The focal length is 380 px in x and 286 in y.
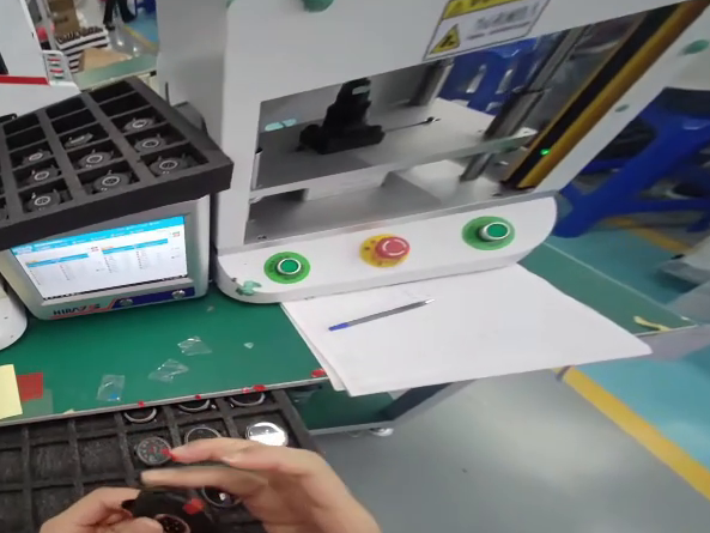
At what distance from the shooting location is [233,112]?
1.339ft

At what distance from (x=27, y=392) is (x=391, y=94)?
0.805 meters

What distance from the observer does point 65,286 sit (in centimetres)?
44.2

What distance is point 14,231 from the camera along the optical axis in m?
0.312

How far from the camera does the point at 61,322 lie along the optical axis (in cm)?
48.6

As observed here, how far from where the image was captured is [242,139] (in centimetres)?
42.8

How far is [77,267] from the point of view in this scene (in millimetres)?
433

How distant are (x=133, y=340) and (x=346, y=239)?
34.1 centimetres

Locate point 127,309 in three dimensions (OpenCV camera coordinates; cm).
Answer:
(-28.7, 6.9, 53.5)

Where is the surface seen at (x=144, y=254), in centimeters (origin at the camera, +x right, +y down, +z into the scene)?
(-22.5, -3.6, 47.0)

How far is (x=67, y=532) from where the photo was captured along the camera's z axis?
146 millimetres

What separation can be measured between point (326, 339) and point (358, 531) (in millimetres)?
398

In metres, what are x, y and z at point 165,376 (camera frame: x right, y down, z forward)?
(-0.196, 0.180, 0.465)

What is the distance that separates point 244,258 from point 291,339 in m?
0.159

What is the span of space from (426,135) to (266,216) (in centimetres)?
22.4

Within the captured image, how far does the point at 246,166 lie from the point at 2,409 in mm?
488

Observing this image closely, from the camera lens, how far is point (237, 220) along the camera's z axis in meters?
0.529

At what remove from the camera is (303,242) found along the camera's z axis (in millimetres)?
619
